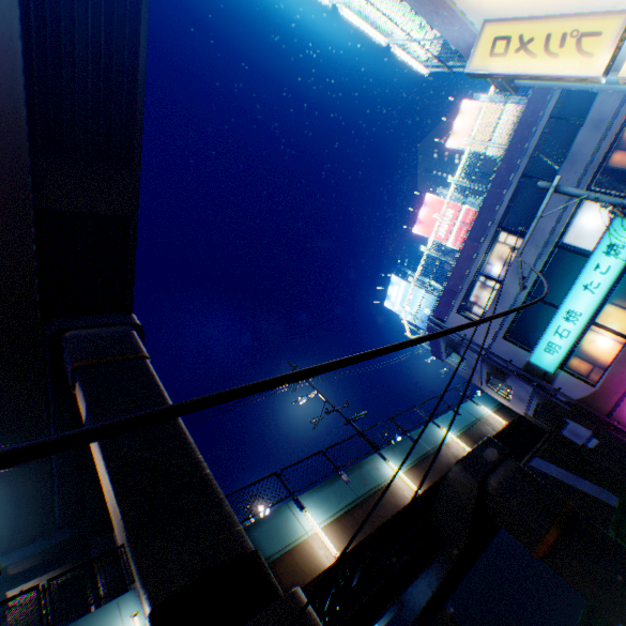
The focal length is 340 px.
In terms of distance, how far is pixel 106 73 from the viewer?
49.2ft

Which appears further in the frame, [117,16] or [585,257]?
[585,257]

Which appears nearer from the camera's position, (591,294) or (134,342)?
(591,294)

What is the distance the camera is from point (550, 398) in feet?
55.7

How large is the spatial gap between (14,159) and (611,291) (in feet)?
84.5

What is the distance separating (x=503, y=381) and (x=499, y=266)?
6.60m

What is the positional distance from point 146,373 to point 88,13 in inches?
587

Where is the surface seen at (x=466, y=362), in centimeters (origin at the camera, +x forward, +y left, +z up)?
(2144, -976, -316)

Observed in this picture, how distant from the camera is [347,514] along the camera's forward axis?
1314cm

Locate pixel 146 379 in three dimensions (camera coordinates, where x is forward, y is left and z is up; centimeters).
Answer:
(1602, 765, -308)

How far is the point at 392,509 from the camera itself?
544 inches

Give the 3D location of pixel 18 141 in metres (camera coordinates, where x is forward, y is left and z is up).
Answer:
(13.08, 10.89, 6.34)

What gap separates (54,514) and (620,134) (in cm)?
3921

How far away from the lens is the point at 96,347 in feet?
56.0

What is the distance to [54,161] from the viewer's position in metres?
14.9

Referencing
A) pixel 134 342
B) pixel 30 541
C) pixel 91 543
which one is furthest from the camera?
pixel 91 543

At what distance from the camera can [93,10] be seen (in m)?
13.9

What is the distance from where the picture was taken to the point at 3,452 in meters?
0.71

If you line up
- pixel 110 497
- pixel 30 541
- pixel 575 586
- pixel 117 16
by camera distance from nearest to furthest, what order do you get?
pixel 110 497 < pixel 575 586 < pixel 117 16 < pixel 30 541

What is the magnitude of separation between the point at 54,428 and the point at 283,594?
15.9m

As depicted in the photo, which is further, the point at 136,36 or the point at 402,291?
the point at 402,291

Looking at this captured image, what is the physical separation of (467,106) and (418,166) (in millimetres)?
58680

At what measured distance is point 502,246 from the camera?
19052 millimetres
